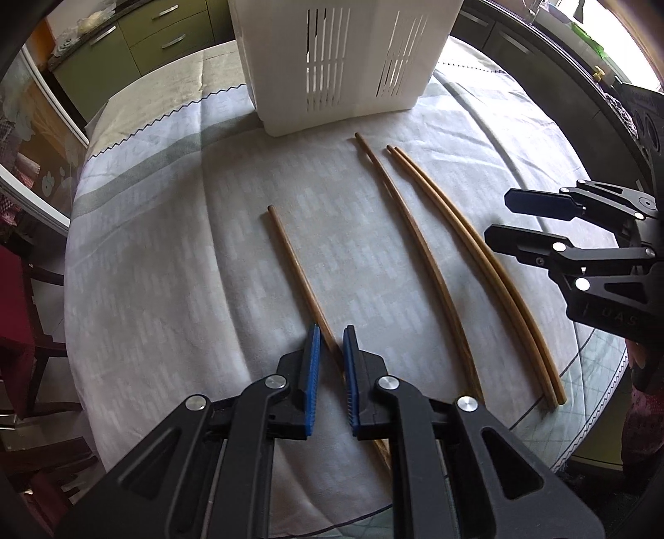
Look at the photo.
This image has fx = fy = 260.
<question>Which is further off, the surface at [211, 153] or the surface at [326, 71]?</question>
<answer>The surface at [211, 153]</answer>
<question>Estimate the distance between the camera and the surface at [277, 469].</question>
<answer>~10.6 centimeters</answer>
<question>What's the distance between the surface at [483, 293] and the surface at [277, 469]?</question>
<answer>~16.0 centimeters</answer>
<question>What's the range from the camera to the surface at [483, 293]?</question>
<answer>~13.9 centimeters</answer>
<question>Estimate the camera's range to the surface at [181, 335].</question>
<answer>~12.3 centimeters</answer>
